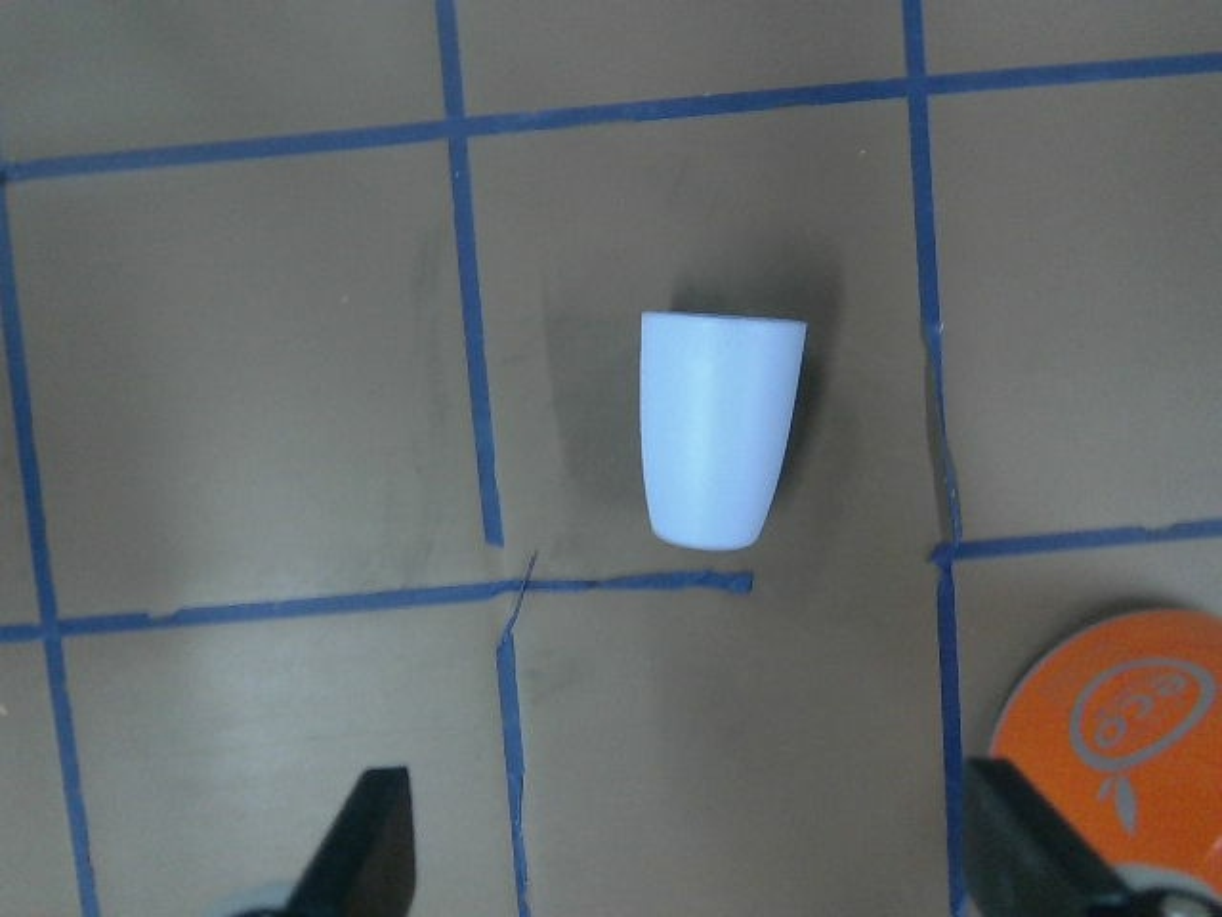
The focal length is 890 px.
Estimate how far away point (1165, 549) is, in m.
0.471
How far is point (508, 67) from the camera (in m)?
0.453
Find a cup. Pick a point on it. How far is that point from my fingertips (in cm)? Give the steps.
Where the fingertips would meet: at (680, 781), depth: about 16.0 cm
Cup: at (718, 430), depth: about 39.9 cm
Forward = object depth - fingertip depth = 39.9 - 16.0 = 23.9 cm
Right of the fingertips: about 3.5 cm
Down from the fingertips: about -7.2 cm
Total distance = sqrt(forward^2 + right^2 + down^2) = sqrt(23.9^2 + 3.5^2 + (-7.2)^2) = 25.2 cm
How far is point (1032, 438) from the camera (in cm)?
46.7
